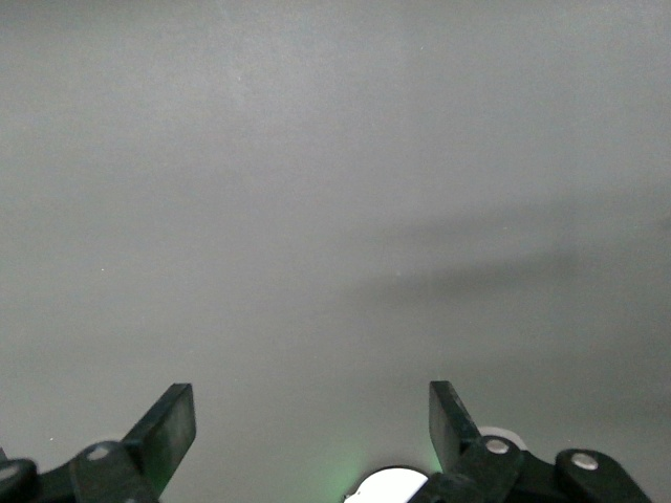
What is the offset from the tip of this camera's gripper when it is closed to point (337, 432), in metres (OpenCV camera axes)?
(0.008, 0.226, 0.498)

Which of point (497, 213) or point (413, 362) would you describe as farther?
point (413, 362)

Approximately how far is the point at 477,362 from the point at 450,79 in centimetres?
40.3

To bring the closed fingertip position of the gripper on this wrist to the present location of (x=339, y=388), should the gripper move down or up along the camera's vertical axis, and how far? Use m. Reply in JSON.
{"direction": "down", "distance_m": 0.146}

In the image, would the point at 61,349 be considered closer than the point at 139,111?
No

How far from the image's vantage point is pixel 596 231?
54.8cm

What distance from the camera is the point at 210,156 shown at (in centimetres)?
54.2

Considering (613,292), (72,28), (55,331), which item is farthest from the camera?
(55,331)

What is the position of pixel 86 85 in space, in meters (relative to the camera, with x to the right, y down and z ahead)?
(-0.327, -0.222, 0.523)

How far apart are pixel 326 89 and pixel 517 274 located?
1.184 ft

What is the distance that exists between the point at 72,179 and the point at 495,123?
574mm

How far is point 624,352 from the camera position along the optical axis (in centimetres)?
59.8

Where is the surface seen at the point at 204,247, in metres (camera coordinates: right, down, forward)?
(-0.191, -0.012, 0.580)

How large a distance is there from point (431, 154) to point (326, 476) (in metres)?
0.551

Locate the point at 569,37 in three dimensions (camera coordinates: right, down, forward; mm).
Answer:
(277, -262, 482)

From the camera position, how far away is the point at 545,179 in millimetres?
531

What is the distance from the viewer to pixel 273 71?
1.667ft

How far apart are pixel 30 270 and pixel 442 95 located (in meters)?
0.639

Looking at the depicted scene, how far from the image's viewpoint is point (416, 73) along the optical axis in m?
0.501

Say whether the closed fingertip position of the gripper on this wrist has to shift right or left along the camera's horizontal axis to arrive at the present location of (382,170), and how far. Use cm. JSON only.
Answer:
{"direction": "right", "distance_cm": 6.8}

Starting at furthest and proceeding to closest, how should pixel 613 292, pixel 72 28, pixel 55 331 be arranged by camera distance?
pixel 55 331
pixel 613 292
pixel 72 28

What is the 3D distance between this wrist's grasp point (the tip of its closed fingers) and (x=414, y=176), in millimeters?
424

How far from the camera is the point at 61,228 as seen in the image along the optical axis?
1.907 feet

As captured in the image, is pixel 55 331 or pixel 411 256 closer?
pixel 411 256

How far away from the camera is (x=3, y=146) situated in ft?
1.806

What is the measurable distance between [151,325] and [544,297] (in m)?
0.585

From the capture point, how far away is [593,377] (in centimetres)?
61.2
